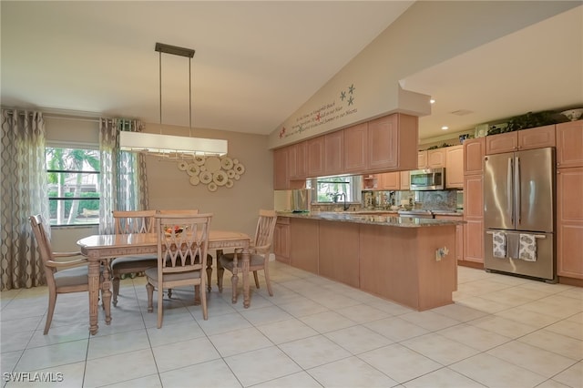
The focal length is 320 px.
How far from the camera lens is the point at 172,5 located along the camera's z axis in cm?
290

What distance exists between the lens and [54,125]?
461cm

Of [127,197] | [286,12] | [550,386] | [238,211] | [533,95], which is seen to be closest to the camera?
[550,386]

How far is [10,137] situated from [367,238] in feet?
16.2

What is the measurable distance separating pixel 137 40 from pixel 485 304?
4700mm

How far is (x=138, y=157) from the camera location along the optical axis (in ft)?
16.2

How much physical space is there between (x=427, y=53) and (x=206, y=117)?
346 cm

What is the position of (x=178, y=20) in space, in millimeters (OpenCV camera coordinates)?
(-1112, -1701, 3094)

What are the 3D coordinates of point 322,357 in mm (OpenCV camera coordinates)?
(225, 1205, 2326)

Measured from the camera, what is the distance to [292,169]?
5.79 meters

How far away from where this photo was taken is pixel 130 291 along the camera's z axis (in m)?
4.09

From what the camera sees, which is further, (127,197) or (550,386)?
(127,197)

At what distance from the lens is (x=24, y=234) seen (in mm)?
4312

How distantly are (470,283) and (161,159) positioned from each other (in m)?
4.99

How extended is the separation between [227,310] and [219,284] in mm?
653

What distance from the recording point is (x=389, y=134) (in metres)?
3.80

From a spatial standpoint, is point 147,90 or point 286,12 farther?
point 147,90

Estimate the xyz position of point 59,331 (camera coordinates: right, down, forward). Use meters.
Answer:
(-2.08, 1.23, 2.84)

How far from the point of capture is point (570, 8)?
222 centimetres

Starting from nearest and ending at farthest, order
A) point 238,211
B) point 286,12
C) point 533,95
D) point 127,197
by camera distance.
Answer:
point 286,12, point 533,95, point 127,197, point 238,211

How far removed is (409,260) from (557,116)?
338 cm

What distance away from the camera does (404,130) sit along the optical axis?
3.73 m

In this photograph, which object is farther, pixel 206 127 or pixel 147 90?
pixel 206 127
